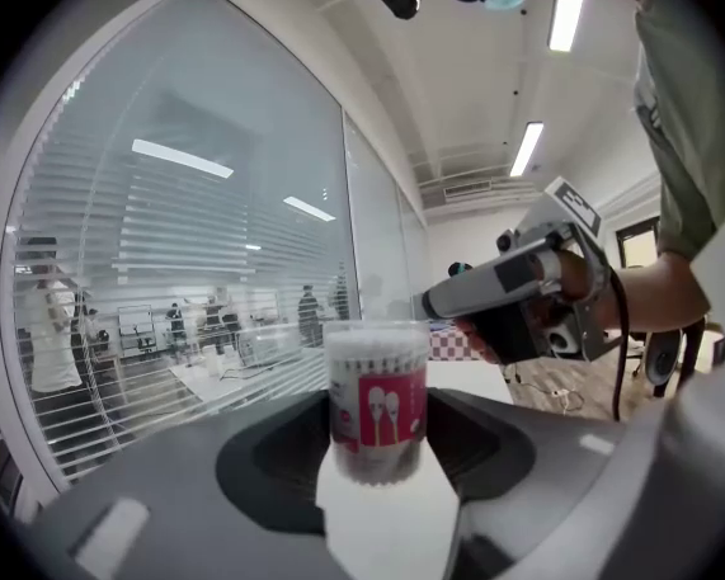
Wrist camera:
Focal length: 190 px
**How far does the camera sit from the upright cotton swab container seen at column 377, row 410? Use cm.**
6.8 centimetres

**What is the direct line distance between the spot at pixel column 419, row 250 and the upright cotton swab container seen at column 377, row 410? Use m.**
2.658 metres

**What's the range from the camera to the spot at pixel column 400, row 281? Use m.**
1.546 metres

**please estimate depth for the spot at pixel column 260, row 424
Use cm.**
4.9 centimetres

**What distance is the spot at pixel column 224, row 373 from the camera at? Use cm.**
34.8 centimetres

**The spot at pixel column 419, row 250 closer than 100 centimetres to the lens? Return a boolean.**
False

